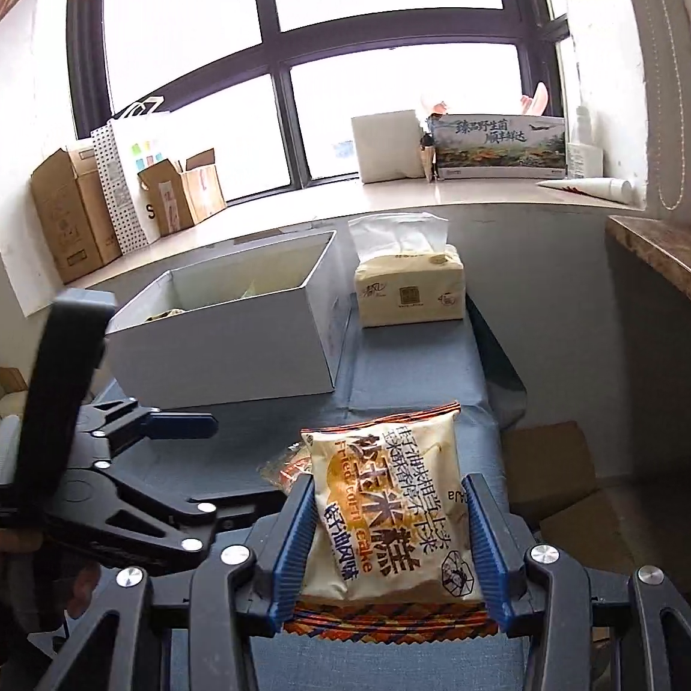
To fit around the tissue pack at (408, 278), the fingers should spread 13.1 centimeters.
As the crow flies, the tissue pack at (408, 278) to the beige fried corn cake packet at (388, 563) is 38.7 centimeters.
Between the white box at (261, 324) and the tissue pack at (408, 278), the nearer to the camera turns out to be the white box.
